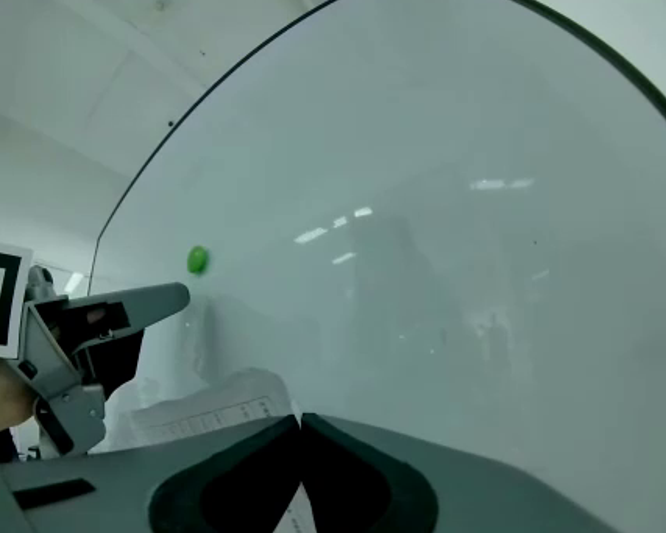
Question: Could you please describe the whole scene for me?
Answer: A large, glossy pale surface with reflections of lights fills most of the view, with a small green rounded object towards its left side. A grey mechanical device, with part of a hand near it, reaches in from the left, and printed paper is visible near the bottom. The dark tips of a gripper are at the bottom edge, and pale walls or ceiling show beyond the surface.

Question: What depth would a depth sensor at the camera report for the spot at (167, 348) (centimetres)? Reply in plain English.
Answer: From the viewpoint of this photo, the spot at (167, 348) is 20.6 cm away.

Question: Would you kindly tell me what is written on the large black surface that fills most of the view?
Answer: The surface is actually pale and glossy, with no visible writing.

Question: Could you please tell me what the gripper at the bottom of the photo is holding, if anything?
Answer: It doesn't appear to be holding anything.

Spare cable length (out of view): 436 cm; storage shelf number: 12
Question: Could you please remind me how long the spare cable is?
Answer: 436 cm

